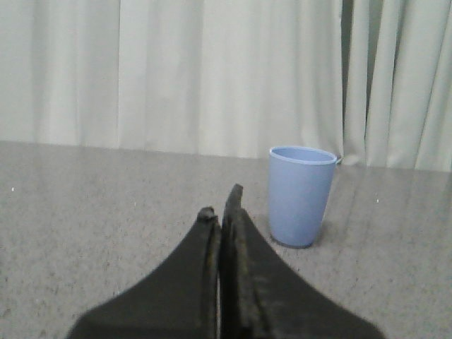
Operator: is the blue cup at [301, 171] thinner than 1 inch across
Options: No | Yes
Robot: No
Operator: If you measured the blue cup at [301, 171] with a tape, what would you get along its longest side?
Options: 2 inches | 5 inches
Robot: 5 inches
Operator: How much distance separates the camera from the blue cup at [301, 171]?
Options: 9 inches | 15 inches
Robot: 15 inches
